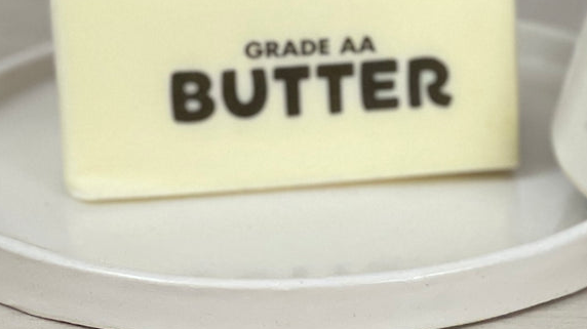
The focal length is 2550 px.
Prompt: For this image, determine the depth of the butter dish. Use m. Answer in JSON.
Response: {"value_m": 0.447}

